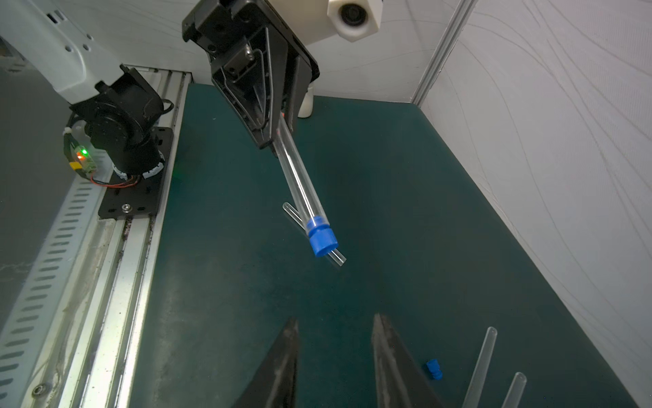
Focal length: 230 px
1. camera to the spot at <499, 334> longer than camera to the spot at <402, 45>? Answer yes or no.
no
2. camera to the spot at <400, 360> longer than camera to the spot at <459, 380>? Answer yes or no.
no
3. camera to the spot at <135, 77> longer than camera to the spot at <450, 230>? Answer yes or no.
no
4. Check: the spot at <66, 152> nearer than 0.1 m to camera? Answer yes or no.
no
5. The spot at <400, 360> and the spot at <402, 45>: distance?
Just about 0.801 m.
